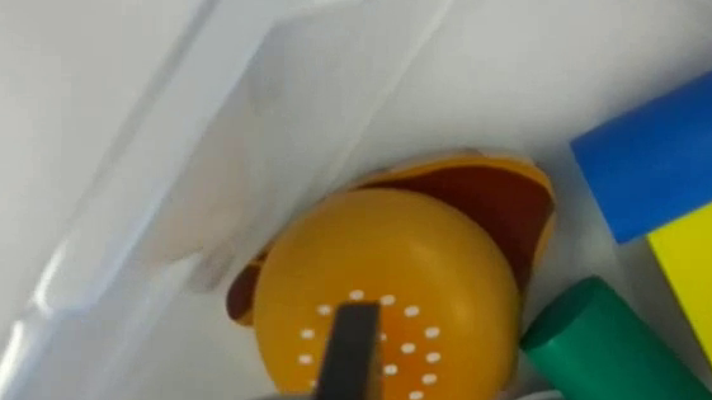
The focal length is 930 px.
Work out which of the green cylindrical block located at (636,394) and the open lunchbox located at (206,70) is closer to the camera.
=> The open lunchbox
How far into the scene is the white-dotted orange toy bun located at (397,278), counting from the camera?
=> ~23 cm
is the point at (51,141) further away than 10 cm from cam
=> Yes
